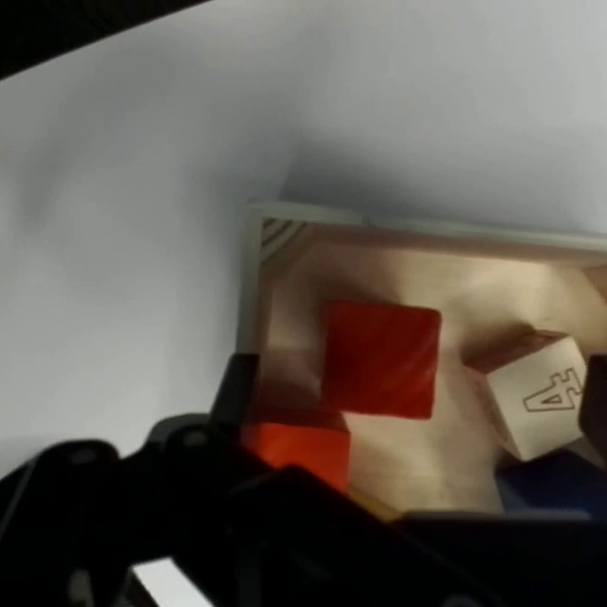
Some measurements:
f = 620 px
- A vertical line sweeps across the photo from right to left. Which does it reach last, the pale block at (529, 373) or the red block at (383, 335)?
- The red block.
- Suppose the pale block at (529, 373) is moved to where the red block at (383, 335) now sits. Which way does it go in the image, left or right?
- Left.
